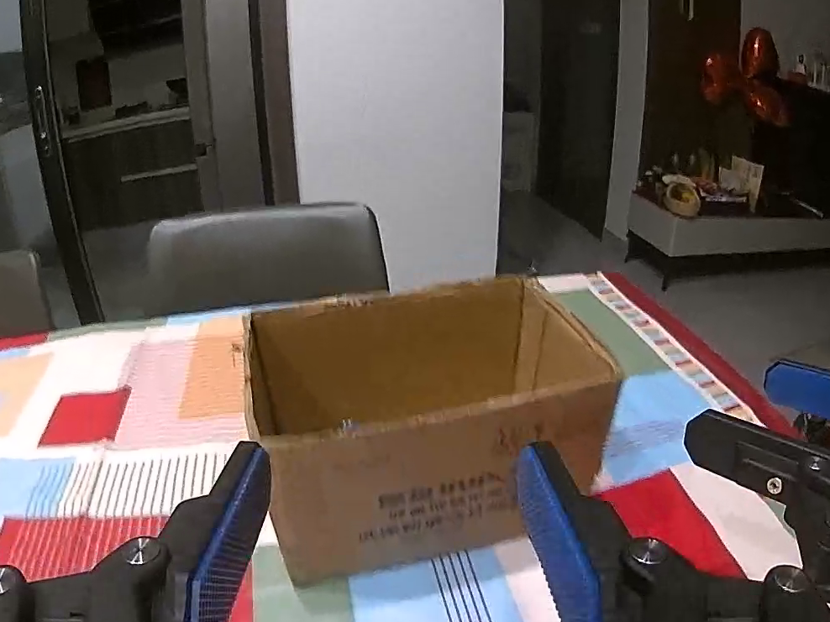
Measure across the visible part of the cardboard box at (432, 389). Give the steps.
Actual size ≈ 19.9 cm
Endpoints: (413, 293), (465, 548)
Apparent size = sqrt((465 - 413)^2 + (548 - 293)^2) = 260 px
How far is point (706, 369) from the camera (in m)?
0.542
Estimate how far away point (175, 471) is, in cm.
43.7
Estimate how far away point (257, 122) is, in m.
1.345
